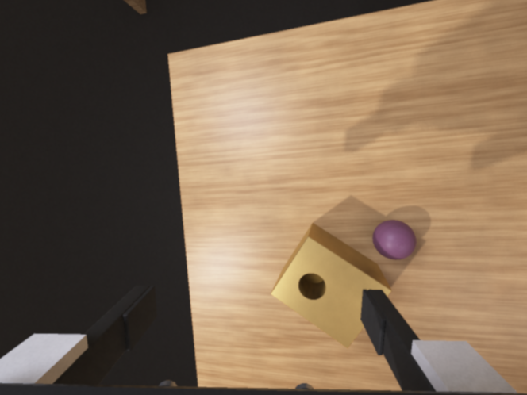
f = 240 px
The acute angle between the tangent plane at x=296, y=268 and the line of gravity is 90 degrees.
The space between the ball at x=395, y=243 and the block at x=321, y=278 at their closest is 15 millimeters.
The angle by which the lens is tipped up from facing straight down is 16 degrees.
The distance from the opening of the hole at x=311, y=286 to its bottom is 34 millimeters.
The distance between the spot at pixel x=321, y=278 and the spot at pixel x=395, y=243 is 82 millimeters.
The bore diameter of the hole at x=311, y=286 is 25 millimeters.
